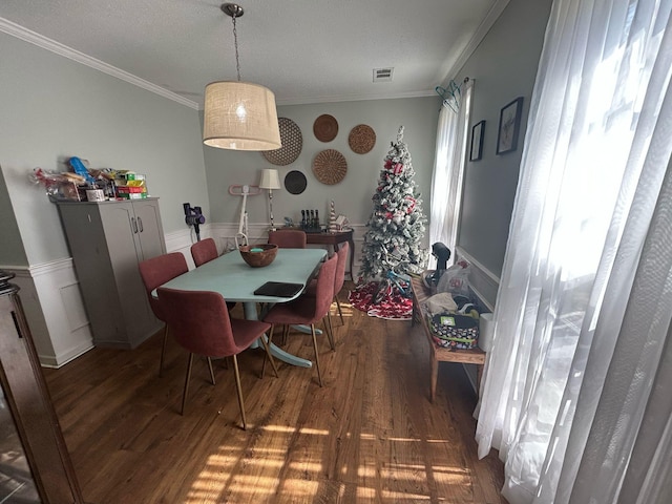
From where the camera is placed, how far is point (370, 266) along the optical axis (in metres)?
3.43

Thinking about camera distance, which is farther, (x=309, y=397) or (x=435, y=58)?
(x=435, y=58)

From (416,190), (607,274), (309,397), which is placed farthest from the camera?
(416,190)

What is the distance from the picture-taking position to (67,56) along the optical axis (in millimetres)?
2307

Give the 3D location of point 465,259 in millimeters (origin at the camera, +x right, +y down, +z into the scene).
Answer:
(1102, 67, 2320)

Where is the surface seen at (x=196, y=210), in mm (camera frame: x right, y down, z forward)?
(-1981, -590, 3889)

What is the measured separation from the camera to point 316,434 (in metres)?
1.62

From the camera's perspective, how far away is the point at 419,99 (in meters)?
3.61

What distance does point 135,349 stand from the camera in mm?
2518

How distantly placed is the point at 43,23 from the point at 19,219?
142 cm

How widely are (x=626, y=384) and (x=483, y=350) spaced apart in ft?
3.25

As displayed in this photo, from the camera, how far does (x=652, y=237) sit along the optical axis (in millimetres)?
635

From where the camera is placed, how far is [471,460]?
1457mm

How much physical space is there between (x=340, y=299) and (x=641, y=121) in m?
3.08

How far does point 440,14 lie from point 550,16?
1083 mm

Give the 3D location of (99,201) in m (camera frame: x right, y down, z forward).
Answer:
(-1.93, -0.41, 2.22)

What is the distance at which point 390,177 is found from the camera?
313 cm

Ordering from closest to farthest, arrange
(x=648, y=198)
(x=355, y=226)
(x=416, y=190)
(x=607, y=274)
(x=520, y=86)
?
(x=648, y=198) → (x=607, y=274) → (x=520, y=86) → (x=416, y=190) → (x=355, y=226)

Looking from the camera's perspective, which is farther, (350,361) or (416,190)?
(416,190)

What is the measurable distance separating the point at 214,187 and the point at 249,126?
2.97m

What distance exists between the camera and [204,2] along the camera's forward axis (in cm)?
174

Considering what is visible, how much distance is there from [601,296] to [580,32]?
0.91 meters

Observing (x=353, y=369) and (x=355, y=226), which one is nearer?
(x=353, y=369)
